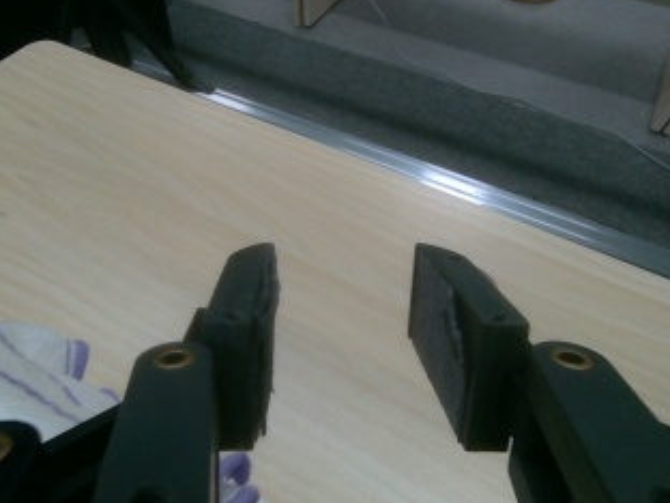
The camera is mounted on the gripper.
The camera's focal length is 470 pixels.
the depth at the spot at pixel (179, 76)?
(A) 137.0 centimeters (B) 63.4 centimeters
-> (A) 137.0 centimeters
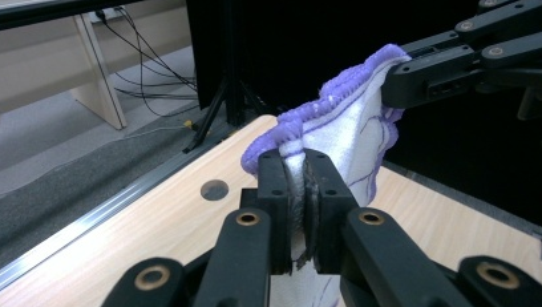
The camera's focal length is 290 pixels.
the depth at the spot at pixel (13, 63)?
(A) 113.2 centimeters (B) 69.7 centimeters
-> (A) 113.2 centimeters
